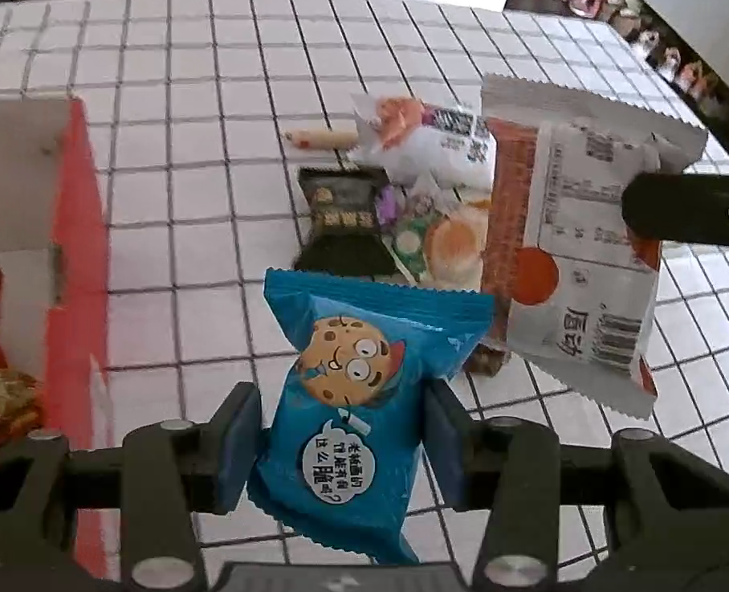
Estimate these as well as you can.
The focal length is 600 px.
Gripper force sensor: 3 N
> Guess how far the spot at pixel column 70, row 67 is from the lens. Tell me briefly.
It's about 39.1 cm away.
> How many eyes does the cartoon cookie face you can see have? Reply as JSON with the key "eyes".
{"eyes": 2}
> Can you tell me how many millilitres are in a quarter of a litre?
250 millilitres
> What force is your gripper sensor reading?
My gripper force sensor reads 3 N.
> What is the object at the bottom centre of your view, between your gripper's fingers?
A blue snack packet
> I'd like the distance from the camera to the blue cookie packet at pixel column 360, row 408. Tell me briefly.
Its depth is about 12.7 cm.
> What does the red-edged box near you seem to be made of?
Cardboard
